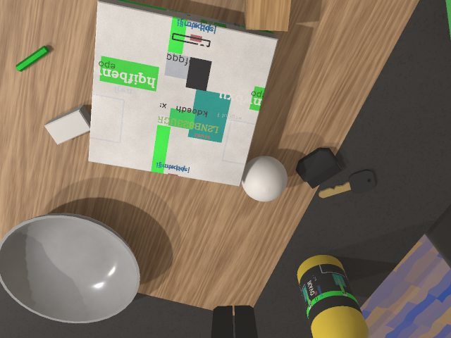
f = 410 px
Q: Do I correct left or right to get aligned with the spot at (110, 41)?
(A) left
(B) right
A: (A)
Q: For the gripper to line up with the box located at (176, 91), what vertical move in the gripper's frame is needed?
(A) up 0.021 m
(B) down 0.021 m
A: (A)
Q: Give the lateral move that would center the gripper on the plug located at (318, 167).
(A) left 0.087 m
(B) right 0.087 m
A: (B)
